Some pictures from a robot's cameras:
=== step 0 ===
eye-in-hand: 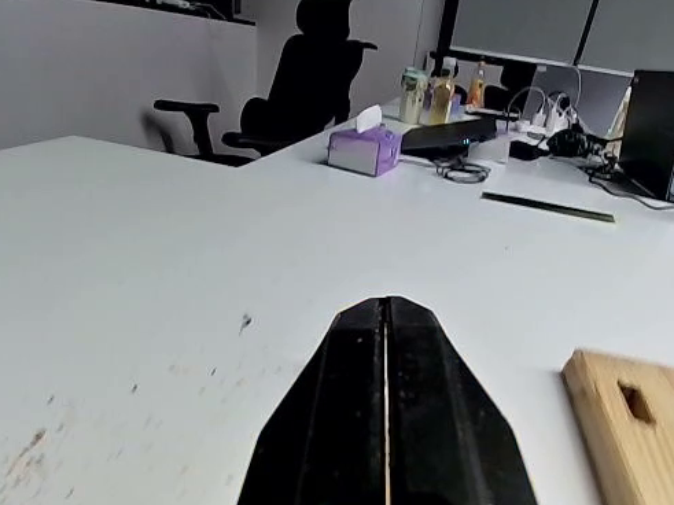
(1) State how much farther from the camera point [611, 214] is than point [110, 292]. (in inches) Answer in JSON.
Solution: {"estimate_in": 13.3}
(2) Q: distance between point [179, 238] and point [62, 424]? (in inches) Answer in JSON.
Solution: {"estimate_in": 9.0}
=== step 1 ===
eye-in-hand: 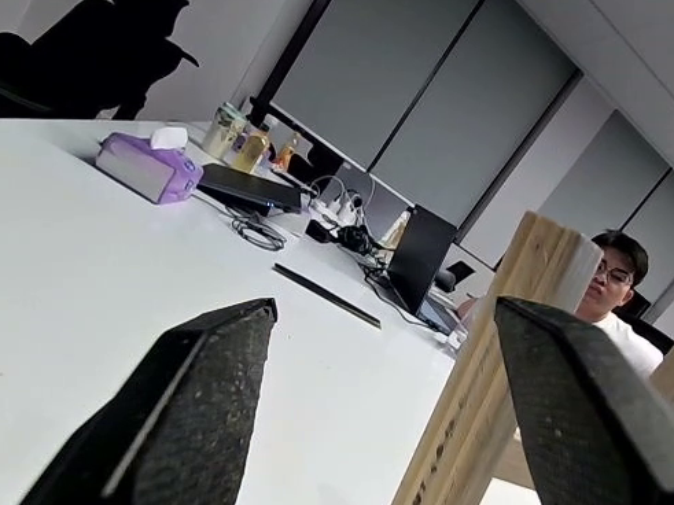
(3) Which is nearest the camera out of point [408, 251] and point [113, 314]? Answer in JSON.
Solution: {"estimate": "point [113, 314]"}
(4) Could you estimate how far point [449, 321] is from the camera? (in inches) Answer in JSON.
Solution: {"estimate_in": 43.2}
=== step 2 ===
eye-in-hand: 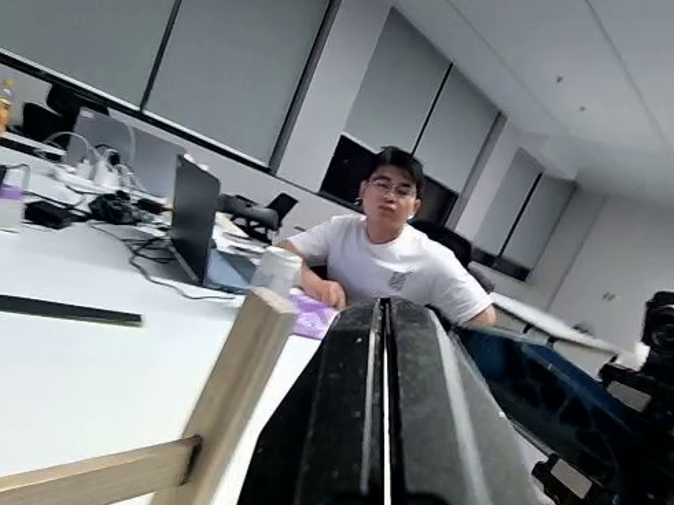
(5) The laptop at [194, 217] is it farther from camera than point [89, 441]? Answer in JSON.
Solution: {"estimate": true}
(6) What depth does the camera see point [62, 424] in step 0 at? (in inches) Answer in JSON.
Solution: {"estimate_in": 8.6}
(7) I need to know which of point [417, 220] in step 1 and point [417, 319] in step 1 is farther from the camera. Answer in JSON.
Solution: {"estimate": "point [417, 220] in step 1"}
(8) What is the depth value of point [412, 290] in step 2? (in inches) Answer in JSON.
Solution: {"estimate_in": 50.4}
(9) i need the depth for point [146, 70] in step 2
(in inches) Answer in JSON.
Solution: {"estimate_in": 103.9}
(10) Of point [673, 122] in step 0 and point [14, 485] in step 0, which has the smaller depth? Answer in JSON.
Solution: {"estimate": "point [14, 485] in step 0"}
